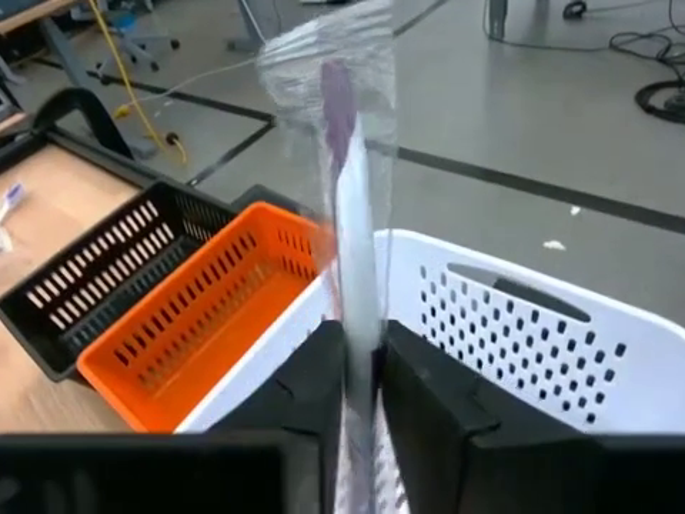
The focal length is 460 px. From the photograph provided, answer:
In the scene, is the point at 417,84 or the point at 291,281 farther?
the point at 417,84

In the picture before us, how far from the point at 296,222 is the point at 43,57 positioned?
4.80 meters

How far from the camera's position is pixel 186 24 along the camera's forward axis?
3.87 m

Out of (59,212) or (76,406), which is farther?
(59,212)

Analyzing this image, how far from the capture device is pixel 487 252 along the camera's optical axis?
1.45 meters

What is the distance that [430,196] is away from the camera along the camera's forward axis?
1.69m

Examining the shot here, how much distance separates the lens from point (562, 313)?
197 millimetres

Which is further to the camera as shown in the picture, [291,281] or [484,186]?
[484,186]

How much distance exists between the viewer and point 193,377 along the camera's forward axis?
11.48 inches

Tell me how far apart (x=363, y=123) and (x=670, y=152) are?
1.88m

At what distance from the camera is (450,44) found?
2.55m

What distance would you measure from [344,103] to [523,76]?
2.35m

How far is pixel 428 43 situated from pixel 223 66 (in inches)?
52.61

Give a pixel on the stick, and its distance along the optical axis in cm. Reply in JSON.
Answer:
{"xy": [337, 99], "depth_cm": 10.2}

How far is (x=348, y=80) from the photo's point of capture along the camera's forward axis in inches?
4.08

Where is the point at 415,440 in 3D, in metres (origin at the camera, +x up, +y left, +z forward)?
(-0.032, -0.013, 0.081)

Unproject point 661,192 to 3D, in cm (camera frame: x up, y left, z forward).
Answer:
(20.0, -97.9, 148.4)

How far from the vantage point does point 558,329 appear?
0.20m
